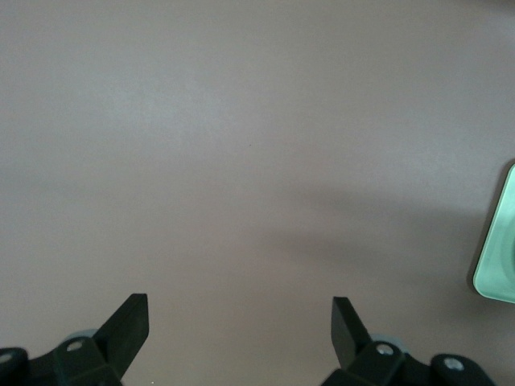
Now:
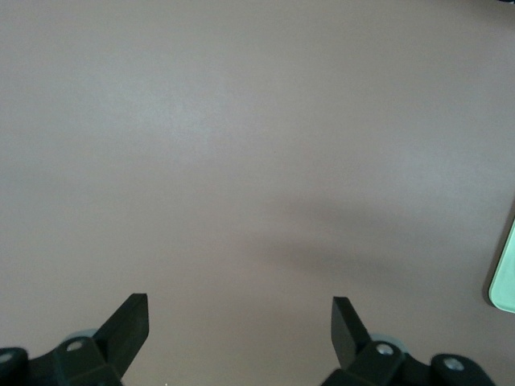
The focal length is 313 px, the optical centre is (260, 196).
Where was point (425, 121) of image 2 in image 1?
[403, 108]
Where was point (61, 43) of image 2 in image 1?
[25, 41]
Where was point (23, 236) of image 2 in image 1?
[0, 241]
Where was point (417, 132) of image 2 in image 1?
[395, 119]
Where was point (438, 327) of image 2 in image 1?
[423, 317]
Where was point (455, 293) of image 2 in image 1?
[440, 282]
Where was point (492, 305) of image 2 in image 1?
[476, 292]
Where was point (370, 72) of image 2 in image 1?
[345, 59]
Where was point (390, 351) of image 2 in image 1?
on the gripper
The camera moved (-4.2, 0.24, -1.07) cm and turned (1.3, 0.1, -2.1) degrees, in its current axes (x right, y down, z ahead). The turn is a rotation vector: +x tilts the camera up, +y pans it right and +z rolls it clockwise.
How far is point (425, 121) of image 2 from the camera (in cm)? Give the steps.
Match in image 1: (403, 108)
Lens distortion: small
With the camera's turn undone = (403, 108) rotated by (-1.3, -0.1, 2.1) degrees = (404, 121)
Shift in x = 404 - 425 = -21 px
Pixels from centre = 404 - 260 = 144 px
Depth = (focal length * move right - pixels from centre * move ahead) / shift = (313 * (-4.2) - 144 * (-1.07)) / (-21) = (-1314.6 - (-154.08)) / (-21) = -1160.52 / (-21) = 55.3 cm
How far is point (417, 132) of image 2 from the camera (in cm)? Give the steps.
Match in image 1: (395, 119)
Lens distortion: small
With the camera's turn undone = (395, 119) rotated by (-1.3, -0.1, 2.1) degrees = (396, 131)
Shift in x = 396 - 417 = -21 px
Pixels from centre = 396 - 260 = 136 px
Depth = (focal length * move right - pixels from centre * move ahead) / shift = (313 * (-4.2) - 136 * (-1.07)) / (-21) = (-1314.6 - (-145.52)) / (-21) = -1169.08 / (-21) = 55.7 cm
